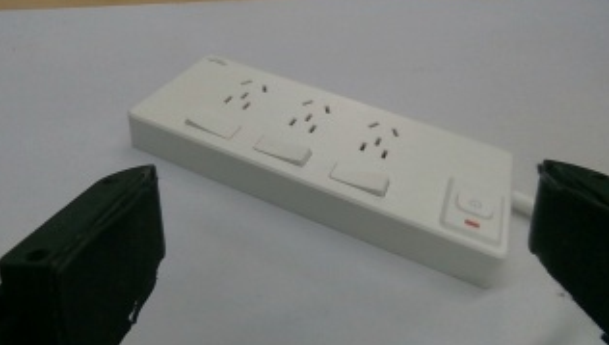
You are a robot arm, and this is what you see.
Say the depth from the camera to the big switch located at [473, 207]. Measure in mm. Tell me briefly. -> Approximately 212 millimeters.
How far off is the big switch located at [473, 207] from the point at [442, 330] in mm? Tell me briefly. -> Somewhere around 63 millimeters.
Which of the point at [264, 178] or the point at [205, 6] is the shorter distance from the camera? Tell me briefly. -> Closer: the point at [264, 178]
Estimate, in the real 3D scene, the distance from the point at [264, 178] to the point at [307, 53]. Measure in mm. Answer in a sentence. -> I'd say 181 millimeters.
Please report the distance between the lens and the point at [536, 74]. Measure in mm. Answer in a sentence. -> I'd say 385 millimeters.
